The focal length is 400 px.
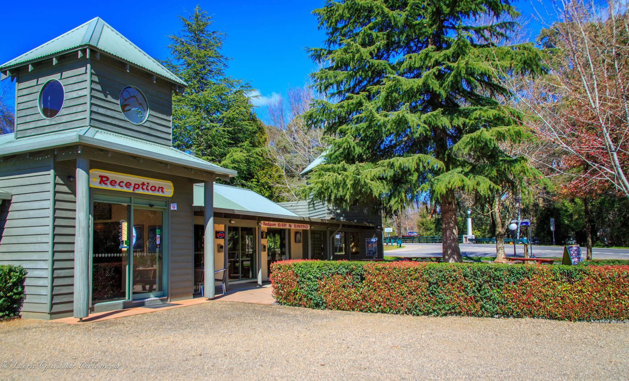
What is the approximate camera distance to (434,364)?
511 centimetres

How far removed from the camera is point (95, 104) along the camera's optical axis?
8820 mm

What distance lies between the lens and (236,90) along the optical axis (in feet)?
88.2

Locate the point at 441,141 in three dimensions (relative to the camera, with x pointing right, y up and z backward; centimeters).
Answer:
(403, 157, -1280)

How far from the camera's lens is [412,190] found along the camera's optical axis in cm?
1166

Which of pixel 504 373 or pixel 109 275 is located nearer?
pixel 504 373

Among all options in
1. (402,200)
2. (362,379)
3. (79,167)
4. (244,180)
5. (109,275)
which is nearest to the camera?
(362,379)

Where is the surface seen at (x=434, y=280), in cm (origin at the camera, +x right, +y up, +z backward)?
(248, -186, -834)

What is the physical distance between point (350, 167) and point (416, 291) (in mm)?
4615

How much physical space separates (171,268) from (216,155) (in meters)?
16.1

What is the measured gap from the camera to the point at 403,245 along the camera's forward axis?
5834cm

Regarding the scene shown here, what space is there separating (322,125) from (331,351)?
36.4 feet

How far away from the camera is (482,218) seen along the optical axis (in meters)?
45.1

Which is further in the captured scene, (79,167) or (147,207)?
(147,207)

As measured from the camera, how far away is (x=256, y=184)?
2730 centimetres

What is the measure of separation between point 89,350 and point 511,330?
669 cm

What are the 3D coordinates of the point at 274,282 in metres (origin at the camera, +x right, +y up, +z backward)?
(-0.98, -2.25, -9.86)

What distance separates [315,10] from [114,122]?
7.88 m

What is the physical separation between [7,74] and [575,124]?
578 inches

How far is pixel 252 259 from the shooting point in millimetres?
14742

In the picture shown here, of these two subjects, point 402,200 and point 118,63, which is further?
point 402,200

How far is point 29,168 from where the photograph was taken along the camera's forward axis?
8.05 m

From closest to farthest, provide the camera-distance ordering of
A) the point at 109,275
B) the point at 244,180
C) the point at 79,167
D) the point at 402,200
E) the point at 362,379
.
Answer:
the point at 362,379 → the point at 79,167 → the point at 109,275 → the point at 402,200 → the point at 244,180
